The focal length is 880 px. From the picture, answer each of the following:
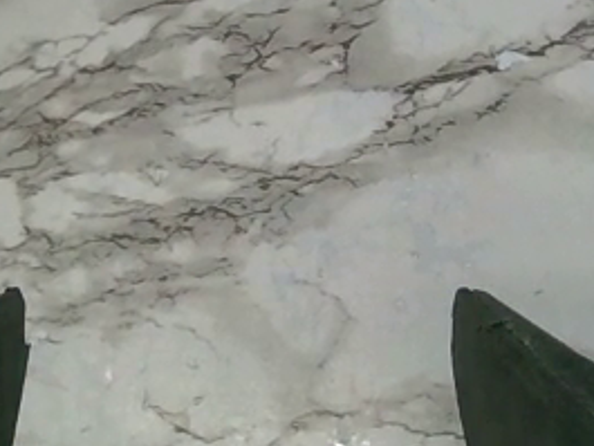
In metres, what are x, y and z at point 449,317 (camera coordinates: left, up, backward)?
(-0.043, -0.027, -0.252)

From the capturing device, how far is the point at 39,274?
0.307m

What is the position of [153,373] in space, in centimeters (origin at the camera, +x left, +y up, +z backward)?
(4.6, -4.7, -27.8)

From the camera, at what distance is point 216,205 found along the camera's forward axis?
291mm

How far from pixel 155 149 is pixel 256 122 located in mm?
38

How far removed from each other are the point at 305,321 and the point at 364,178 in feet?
0.159

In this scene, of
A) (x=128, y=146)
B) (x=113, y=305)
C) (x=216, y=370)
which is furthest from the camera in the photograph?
(x=128, y=146)

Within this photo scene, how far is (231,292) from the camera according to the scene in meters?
0.278

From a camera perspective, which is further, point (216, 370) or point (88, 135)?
point (88, 135)

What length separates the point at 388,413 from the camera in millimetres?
249

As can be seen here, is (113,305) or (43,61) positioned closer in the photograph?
(113,305)

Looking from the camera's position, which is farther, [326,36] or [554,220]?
[326,36]

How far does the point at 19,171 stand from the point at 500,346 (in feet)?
0.820

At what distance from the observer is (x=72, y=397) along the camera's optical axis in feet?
0.934

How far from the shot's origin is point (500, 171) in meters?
0.262

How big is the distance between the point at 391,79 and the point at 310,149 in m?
0.034

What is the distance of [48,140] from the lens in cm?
32.7

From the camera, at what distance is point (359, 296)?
0.263 meters

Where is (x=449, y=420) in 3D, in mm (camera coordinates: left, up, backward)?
(-41, -54, -242)

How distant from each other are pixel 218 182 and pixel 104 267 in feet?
0.160

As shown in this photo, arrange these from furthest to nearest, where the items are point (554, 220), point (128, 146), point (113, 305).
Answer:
1. point (128, 146)
2. point (113, 305)
3. point (554, 220)

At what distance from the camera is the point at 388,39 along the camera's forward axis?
0.290m

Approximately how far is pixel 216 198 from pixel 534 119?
10.4cm
